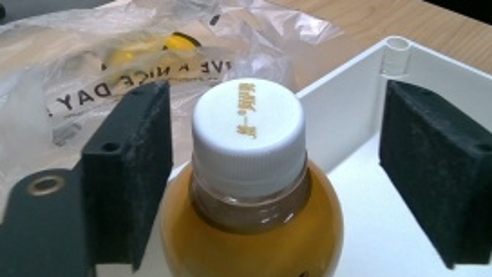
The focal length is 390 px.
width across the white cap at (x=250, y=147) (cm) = 2.3
